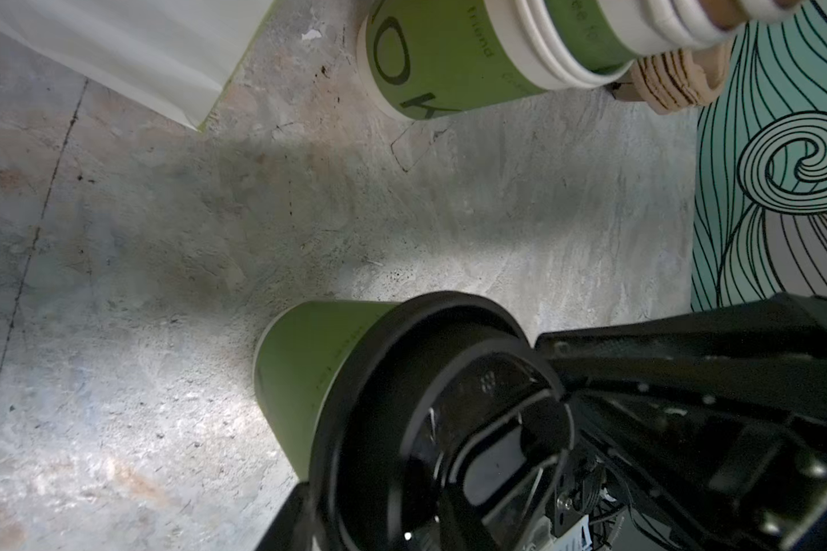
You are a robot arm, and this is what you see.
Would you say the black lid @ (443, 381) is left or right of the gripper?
Right
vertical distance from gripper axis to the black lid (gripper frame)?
2.2cm up
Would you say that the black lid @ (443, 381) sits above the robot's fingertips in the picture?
Yes
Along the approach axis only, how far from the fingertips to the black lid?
About 1.4cm
